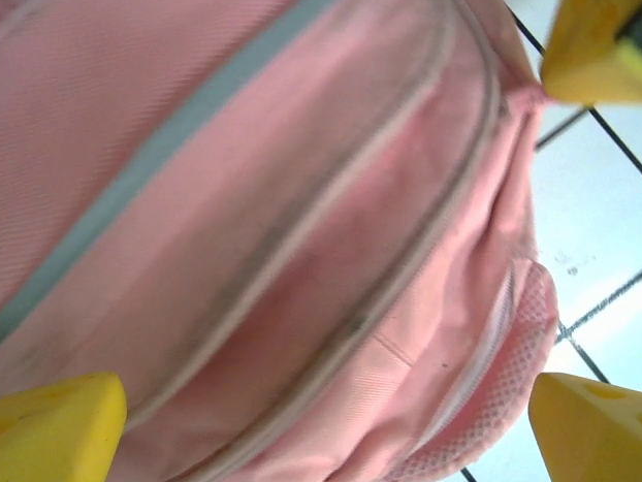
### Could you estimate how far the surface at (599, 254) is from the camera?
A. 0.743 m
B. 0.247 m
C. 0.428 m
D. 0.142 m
B. 0.247 m

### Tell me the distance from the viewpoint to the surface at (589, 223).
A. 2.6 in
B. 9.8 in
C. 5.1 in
B. 9.8 in

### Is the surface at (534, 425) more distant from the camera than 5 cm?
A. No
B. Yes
B. Yes

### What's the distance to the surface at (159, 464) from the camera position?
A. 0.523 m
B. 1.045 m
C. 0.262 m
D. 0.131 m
D. 0.131 m

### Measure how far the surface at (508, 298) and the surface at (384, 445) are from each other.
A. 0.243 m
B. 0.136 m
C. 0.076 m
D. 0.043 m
C. 0.076 m

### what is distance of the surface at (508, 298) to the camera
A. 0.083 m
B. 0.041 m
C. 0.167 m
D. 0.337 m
C. 0.167 m

